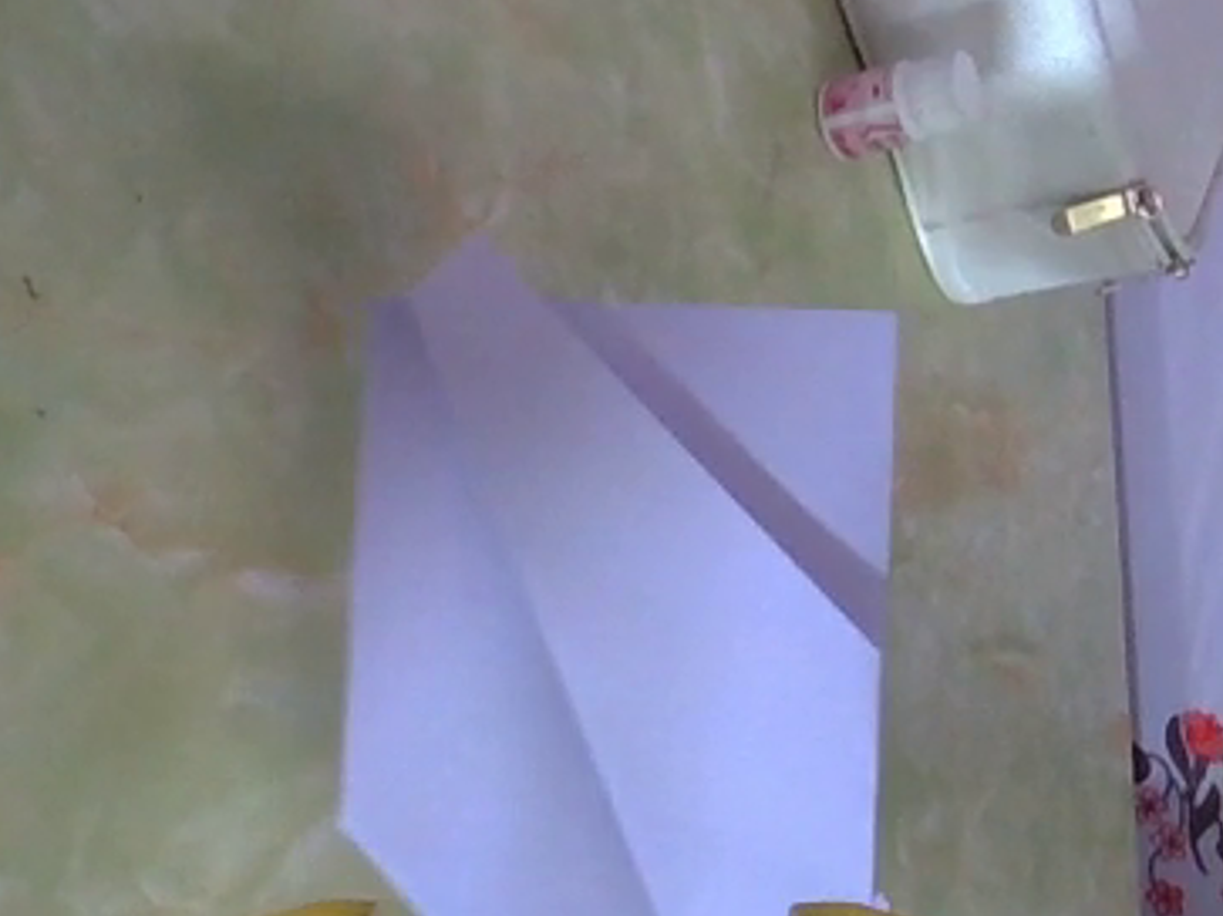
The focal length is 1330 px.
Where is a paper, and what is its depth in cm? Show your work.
Position in the image: (624, 540)
Endpoints: (348, 748), (873, 776)
Apparent size = √((873 - 348)² + (776 - 748)²) = 526 px
Actual size ≈ 9.3 cm
Distance from the camera = focal length · actual size / apparent size = 1330 · 9.3 / 526 = 23.5 cm
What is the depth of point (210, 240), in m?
0.26
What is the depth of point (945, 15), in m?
0.48
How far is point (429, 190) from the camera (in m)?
0.31
